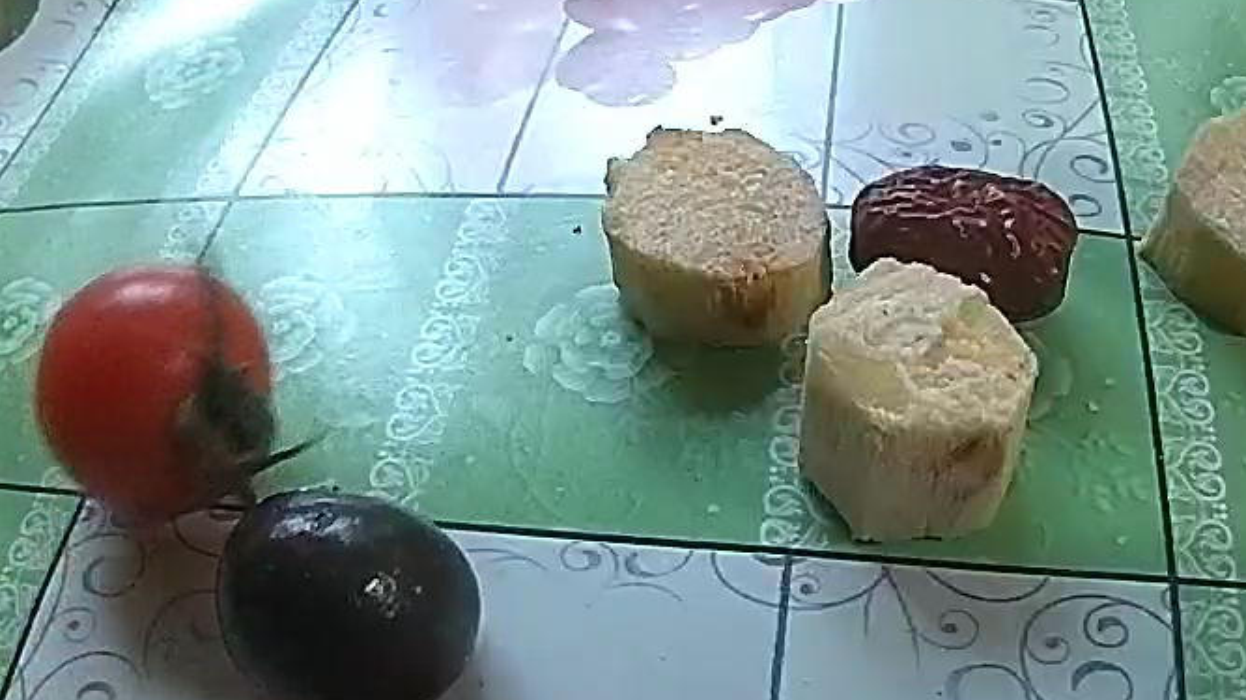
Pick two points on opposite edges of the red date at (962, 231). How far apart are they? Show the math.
Physical span ≈ 2.9 cm
Edges: (856, 195), (1070, 268)
Span in the image = √((1070 − 856)² + (268 − 195)²) = 226 px
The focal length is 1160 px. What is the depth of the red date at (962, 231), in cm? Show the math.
Depth = focal length × physical span / span in the image = 1160 × 2.9 / 226 = 14.9 cm
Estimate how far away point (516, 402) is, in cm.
14.6
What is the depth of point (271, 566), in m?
0.11
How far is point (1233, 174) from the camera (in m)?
0.15
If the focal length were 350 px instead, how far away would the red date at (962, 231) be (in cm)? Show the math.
Depth = focal length × physical span / span in the image = 350 × 2.9 / 226 = 4.5 cm
